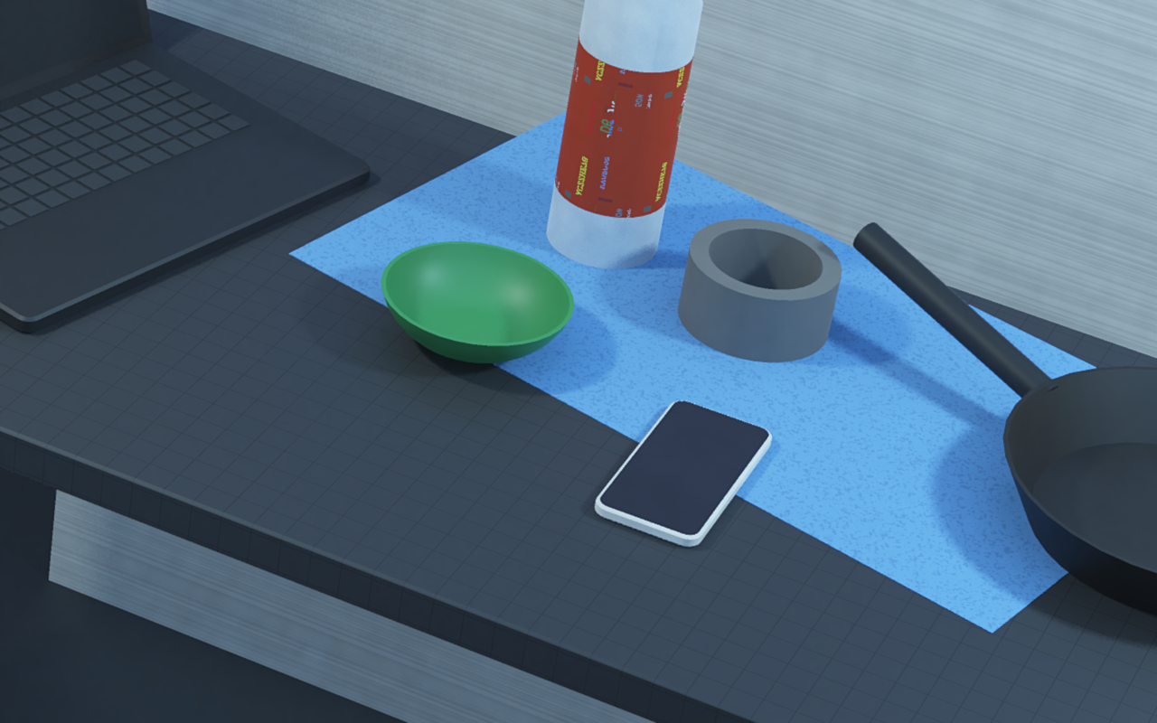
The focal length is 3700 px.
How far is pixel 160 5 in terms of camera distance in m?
3.120

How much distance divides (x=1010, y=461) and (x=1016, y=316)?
10.13 inches

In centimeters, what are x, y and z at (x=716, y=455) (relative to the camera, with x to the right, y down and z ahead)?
(8.5, 5.8, 228.5)

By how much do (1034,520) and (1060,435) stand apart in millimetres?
116

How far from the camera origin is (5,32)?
8.237 ft

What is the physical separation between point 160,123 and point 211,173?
0.072 meters

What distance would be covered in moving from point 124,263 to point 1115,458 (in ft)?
2.117

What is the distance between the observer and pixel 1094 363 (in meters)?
2.462

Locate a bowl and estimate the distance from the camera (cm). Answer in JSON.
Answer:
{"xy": [476, 300], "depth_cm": 240.0}

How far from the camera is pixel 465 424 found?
2.288 m

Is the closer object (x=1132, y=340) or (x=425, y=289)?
(x=425, y=289)

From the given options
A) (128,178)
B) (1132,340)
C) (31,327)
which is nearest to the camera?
(31,327)

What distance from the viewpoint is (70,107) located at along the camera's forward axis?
2520mm

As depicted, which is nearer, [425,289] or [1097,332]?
[425,289]

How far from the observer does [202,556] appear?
3.377 metres

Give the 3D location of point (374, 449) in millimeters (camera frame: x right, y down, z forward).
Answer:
(-124, 54, 2250)

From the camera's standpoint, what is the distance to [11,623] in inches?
134.01

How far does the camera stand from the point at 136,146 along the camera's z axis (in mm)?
2489
